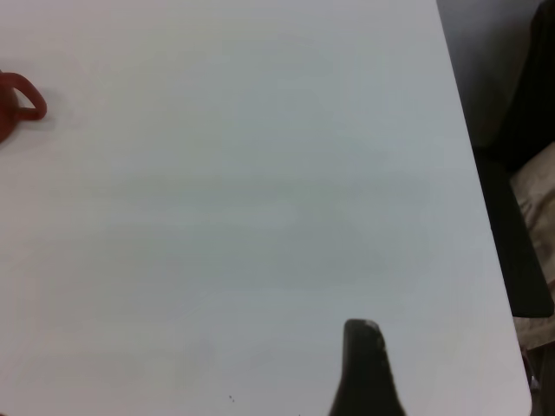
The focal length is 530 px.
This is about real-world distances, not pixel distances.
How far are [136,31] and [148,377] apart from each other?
412 mm

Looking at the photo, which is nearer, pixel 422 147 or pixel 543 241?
pixel 422 147

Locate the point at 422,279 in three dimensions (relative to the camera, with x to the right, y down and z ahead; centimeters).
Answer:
(14.1, 6.3, 49.7)

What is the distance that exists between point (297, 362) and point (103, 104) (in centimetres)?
35.0

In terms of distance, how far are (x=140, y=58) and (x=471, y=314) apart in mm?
454

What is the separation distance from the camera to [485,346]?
18.41 inches

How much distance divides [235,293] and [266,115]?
0.211m

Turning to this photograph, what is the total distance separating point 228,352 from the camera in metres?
0.459

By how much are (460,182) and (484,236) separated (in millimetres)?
63

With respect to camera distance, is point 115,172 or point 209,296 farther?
point 115,172

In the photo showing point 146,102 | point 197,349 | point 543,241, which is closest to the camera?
point 197,349

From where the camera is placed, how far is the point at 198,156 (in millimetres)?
557

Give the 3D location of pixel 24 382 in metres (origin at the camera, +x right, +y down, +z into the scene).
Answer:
(-0.206, 0.142, 0.442)

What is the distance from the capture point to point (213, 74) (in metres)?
0.613

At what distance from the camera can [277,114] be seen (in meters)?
0.588

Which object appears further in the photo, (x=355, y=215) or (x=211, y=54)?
(x=211, y=54)

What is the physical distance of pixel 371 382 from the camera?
0.318 feet

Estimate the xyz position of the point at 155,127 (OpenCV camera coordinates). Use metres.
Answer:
(-0.127, -0.092, 0.573)

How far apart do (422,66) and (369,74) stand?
0.065m

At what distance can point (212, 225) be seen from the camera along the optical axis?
51.8cm

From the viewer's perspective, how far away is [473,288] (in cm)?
49.4

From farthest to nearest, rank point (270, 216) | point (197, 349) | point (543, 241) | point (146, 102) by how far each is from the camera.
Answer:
point (543, 241), point (146, 102), point (270, 216), point (197, 349)

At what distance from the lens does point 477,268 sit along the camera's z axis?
0.504 metres
